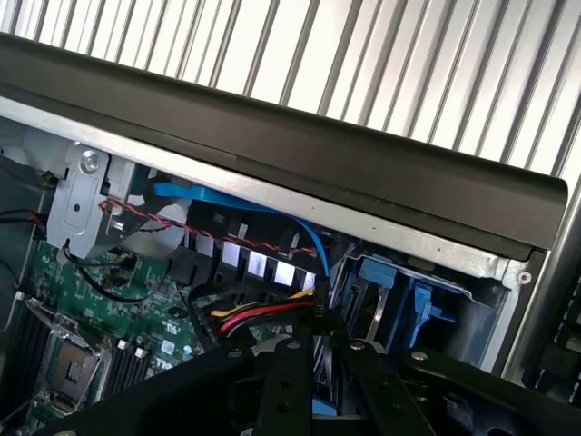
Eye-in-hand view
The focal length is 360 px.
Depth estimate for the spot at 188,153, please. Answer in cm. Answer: 17.7
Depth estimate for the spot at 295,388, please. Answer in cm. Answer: 8.1
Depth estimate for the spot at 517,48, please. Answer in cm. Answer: 29.6
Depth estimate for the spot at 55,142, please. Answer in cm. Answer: 28.2
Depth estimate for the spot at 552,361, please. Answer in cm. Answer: 26.5
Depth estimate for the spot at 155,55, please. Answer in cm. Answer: 37.8
